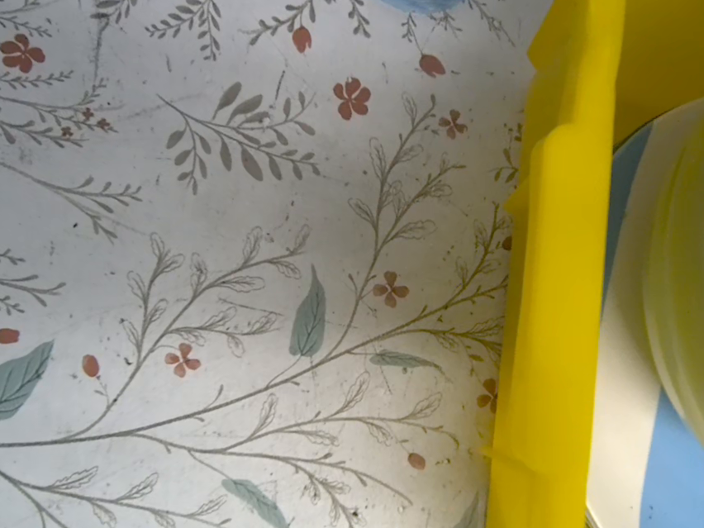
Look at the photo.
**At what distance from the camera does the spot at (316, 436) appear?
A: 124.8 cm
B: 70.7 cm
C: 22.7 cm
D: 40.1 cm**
C

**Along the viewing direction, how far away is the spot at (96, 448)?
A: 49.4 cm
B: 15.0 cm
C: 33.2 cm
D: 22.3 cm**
D

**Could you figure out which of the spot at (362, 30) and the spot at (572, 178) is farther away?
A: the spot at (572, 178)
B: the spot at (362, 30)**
B

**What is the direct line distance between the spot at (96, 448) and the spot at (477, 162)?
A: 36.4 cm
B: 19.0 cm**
B

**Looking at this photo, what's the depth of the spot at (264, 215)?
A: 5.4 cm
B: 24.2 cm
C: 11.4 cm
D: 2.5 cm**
B

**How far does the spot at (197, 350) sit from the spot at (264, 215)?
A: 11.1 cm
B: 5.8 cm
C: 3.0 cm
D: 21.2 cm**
B

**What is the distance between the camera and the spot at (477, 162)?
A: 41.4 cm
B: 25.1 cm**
B

